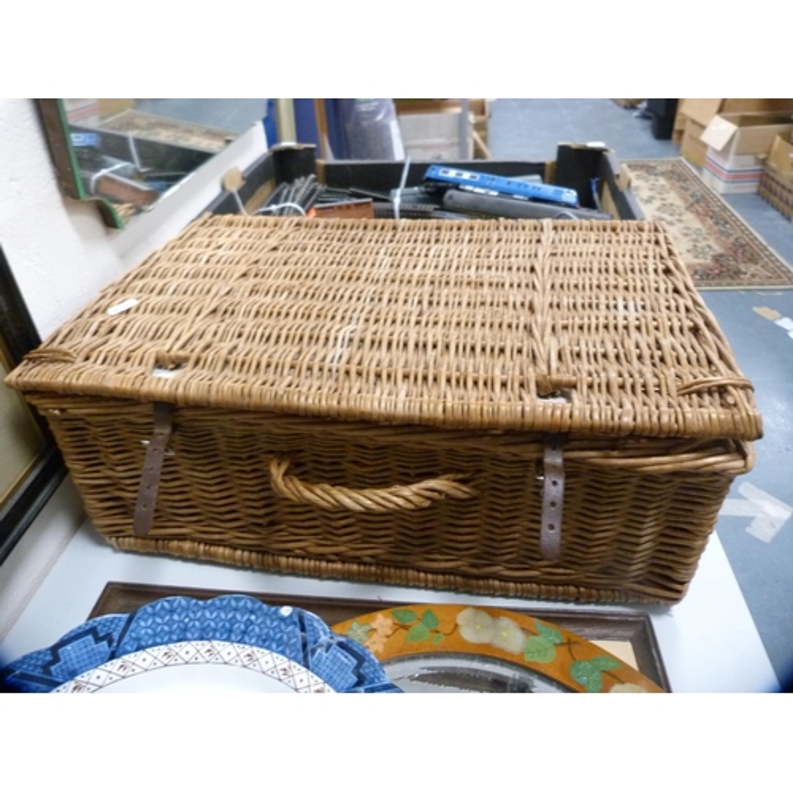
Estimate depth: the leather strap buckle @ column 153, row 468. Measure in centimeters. 63.2 centimeters.
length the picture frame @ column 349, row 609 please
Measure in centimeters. 41.8 centimeters.
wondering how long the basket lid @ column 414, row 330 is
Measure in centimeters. 50.4 centimeters.
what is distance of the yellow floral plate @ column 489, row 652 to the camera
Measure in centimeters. 62.8 centimeters.
